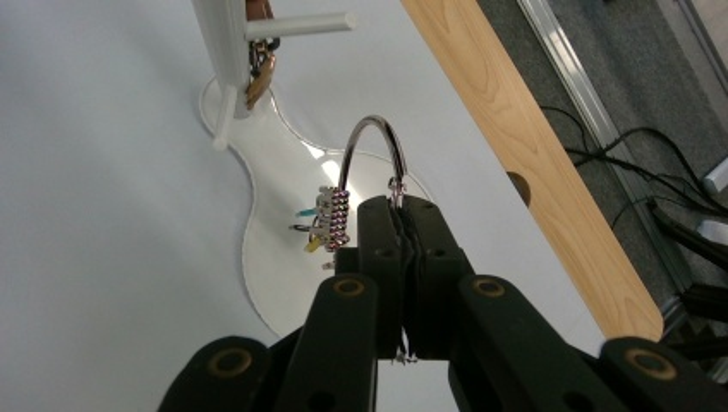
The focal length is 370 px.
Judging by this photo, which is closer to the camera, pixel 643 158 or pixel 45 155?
pixel 45 155

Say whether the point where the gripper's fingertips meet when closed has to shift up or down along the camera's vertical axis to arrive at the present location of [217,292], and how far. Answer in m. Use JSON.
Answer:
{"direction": "down", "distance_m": 0.061}

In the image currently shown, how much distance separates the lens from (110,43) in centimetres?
27.4

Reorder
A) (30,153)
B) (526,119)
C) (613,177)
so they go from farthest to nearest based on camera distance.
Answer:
(613,177) → (526,119) → (30,153)

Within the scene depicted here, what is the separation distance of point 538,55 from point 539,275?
957mm

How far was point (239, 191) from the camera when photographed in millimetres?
295

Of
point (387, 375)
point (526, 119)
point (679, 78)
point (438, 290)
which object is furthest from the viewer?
point (679, 78)

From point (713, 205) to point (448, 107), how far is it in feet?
4.602

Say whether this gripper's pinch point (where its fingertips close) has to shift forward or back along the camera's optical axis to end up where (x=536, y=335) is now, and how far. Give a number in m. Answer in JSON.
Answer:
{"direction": "back", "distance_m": 0.054}

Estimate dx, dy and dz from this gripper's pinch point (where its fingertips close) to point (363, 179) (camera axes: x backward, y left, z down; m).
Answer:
(-0.197, 0.009, -0.028)

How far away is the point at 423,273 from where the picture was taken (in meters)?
0.080

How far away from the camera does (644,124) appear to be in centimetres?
118.3

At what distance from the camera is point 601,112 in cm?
114.1

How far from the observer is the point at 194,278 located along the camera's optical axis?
28.6 cm

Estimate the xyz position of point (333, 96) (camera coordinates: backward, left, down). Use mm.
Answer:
(-314, 25, -91)

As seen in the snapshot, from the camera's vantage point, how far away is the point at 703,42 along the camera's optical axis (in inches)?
49.32

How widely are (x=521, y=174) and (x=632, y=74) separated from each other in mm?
1123

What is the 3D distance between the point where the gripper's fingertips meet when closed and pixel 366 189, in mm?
199

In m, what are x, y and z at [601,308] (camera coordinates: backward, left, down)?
(-0.400, -0.257, 0.111)

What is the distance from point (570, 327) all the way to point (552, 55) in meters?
0.989

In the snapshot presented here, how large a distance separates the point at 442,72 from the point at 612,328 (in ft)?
1.080

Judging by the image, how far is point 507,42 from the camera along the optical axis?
107.1cm

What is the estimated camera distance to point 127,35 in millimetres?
277

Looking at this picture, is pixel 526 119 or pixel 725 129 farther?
pixel 725 129

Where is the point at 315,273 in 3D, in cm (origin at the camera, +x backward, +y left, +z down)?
(-29.7, 3.8, 5.4)

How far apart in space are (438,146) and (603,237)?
0.223 metres

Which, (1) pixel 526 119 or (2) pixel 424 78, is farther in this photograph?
(1) pixel 526 119
